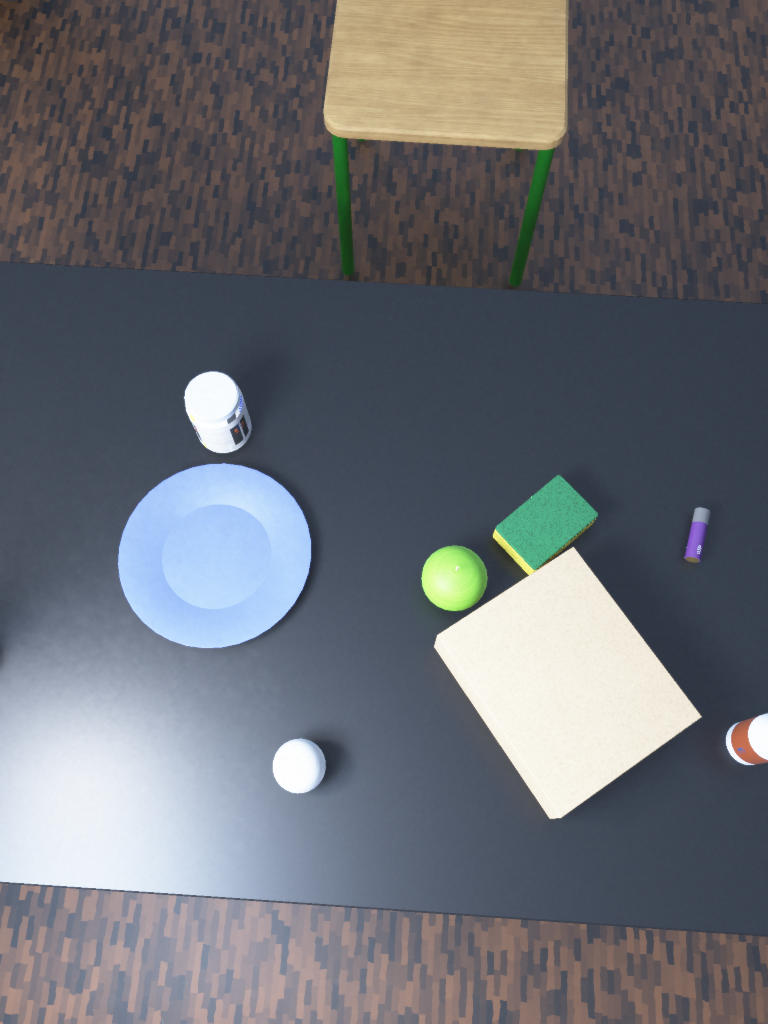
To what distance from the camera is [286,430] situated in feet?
3.721

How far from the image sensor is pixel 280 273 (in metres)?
2.039

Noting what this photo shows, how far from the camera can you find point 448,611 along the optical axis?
1.056 meters

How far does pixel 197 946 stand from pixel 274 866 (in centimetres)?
75.2

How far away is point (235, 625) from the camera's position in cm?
103.8

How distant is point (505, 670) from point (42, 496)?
59.9 centimetres

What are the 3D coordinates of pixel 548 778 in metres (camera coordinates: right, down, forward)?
(0.170, 0.276, 0.928)

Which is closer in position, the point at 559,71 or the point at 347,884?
the point at 347,884

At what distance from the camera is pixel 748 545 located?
108.3 cm

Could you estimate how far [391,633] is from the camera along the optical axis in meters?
1.047

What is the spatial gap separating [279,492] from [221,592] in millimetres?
139

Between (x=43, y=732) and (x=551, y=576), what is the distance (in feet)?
1.956

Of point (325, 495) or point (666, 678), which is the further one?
point (325, 495)

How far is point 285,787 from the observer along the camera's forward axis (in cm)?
95.2

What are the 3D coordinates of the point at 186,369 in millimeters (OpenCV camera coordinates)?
(-256, -185, 1163)

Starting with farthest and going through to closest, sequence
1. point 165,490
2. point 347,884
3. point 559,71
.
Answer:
point 559,71, point 165,490, point 347,884

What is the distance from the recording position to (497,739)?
3.282 ft
